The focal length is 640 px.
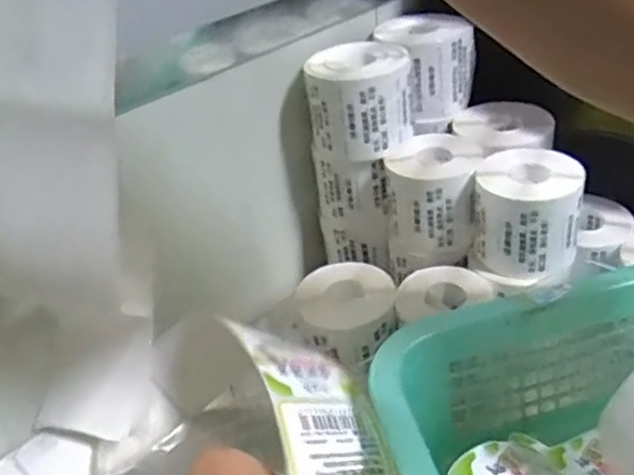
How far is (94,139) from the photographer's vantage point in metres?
0.250

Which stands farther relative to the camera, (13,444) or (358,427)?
(13,444)

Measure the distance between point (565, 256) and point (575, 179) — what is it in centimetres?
5.0

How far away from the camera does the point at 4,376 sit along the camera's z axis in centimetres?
39.3

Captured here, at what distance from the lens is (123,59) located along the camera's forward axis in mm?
440

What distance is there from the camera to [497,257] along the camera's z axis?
0.420 metres

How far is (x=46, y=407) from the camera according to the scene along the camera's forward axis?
415 millimetres

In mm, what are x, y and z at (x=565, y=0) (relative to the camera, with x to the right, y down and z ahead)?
(84, -80, 212)

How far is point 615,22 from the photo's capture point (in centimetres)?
21.0

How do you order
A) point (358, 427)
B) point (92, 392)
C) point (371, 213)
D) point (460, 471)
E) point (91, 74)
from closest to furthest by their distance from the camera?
point (91, 74) → point (460, 471) → point (358, 427) → point (92, 392) → point (371, 213)

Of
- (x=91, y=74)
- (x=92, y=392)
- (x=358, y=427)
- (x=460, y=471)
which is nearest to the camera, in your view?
(x=91, y=74)

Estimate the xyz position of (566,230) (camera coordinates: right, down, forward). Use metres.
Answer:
(0.159, -0.004, 0.405)

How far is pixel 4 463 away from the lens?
408mm

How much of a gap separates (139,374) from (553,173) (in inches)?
12.03

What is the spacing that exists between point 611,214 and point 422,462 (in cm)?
27.5

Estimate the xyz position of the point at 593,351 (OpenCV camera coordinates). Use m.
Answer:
(0.163, 0.067, 0.376)

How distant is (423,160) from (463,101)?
8.5 centimetres

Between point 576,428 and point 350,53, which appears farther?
point 350,53

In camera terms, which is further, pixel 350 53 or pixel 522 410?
pixel 350 53

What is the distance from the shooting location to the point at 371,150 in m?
0.452

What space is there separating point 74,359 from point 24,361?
33mm

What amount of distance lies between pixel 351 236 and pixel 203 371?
0.488ft

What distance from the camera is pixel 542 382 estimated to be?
37.6 cm
